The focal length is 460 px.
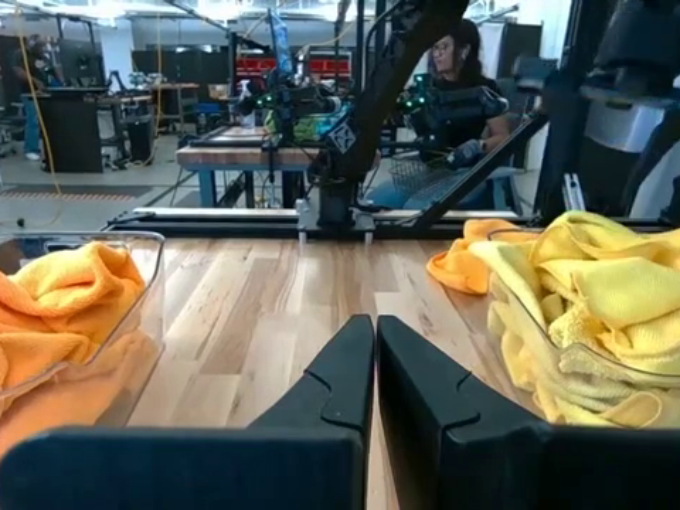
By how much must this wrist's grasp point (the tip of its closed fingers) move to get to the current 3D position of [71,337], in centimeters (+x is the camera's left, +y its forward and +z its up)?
(19.3, 20.1, -3.7)

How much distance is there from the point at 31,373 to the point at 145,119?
4631 mm

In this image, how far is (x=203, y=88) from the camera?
4.278 metres

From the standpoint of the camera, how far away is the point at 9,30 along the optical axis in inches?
152.28

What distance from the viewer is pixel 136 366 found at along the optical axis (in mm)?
385

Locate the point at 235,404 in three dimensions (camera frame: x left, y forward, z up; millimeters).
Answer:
(84, 369, -121)

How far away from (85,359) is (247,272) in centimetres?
31.2

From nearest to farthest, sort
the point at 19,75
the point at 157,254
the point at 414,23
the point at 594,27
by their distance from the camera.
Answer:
1. the point at 157,254
2. the point at 414,23
3. the point at 594,27
4. the point at 19,75

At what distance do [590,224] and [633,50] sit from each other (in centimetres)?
14.1

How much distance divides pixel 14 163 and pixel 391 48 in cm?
509.0

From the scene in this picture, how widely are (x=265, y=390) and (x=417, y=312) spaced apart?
0.209 metres

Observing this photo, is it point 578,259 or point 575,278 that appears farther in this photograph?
point 578,259

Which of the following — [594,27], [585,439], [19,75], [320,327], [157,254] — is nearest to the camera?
[585,439]

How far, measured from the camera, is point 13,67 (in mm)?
3970

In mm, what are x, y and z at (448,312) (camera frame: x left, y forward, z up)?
(-124, 524, -66)

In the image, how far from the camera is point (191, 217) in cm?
82.1

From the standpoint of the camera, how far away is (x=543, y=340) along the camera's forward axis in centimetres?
34.4

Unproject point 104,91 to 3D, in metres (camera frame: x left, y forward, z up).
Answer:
(2.159, 4.166, 1.496)

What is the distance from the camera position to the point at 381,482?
11.83 inches

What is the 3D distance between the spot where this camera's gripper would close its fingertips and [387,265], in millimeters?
552

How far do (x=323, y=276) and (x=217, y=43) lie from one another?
4.178 m

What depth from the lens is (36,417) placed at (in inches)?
10.70

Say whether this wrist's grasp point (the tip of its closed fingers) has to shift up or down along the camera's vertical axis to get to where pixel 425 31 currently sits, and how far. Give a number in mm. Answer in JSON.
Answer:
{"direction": "up", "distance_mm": 290}

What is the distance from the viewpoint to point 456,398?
6.6 centimetres

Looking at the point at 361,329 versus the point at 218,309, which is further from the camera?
the point at 218,309

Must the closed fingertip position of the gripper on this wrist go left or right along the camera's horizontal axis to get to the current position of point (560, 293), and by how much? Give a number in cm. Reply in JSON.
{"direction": "right", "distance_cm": 16.8}

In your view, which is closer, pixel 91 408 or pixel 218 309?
pixel 91 408
